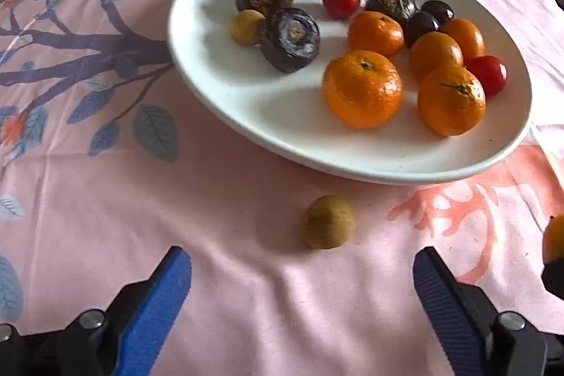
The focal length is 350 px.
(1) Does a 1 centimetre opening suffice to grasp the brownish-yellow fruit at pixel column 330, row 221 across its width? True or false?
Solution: false
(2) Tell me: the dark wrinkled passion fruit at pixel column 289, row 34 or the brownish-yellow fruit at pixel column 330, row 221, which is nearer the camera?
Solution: the brownish-yellow fruit
